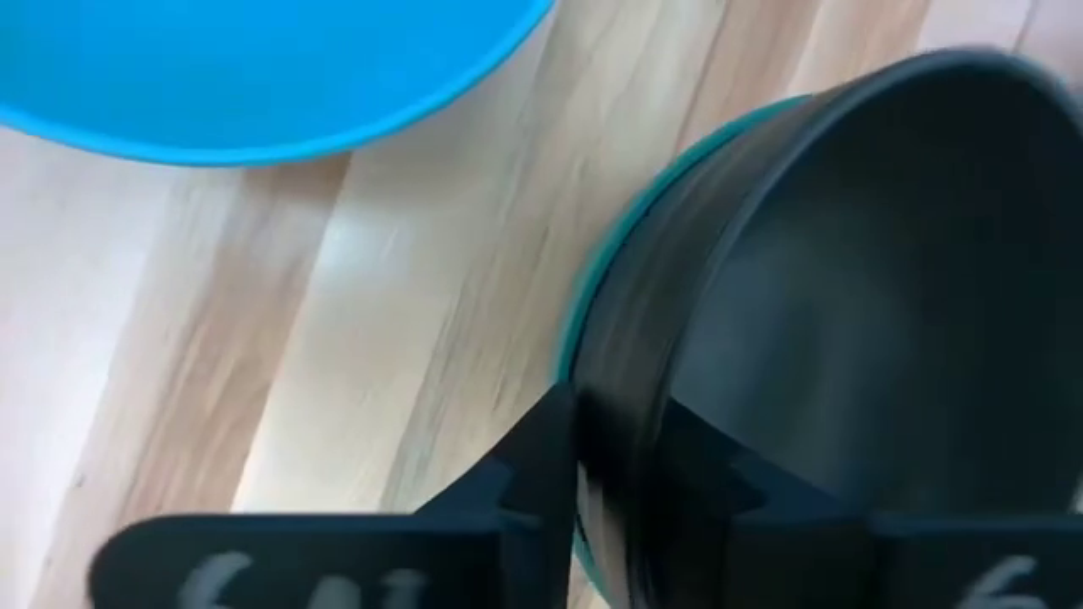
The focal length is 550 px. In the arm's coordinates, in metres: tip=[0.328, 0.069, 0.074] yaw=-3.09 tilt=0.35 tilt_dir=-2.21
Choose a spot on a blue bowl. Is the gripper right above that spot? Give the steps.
Blue bowl: at (166, 82)
Going straight down, the gripper lands at: (522, 346)
Offset right in the picture ≈ -0.087 m
Offset up in the picture ≈ 0.068 m
Picture right, in the arm's axes = (cos(yaw), sin(yaw)) = (cos(-3.09), sin(-3.09)) = (-0.999, -0.052)
Picture up, in the arm's axes = (-sin(yaw), cos(yaw)) = (0.052, -0.999)
Move = offset right × picture right + offset up × picture up = -0.087 × (-0.999, -0.052) + 0.068 × (0.052, -0.999) = (0.090, -0.063) m
New position = tip + move = (0.328, 0.069) + (0.090, -0.063) = (0.418, 0.006) m
Length of the move = √(0.090² + (-0.063)²) = 0.110 m
Lined up (within 0.02 m)? 0.110 ≥ 0.02, so no
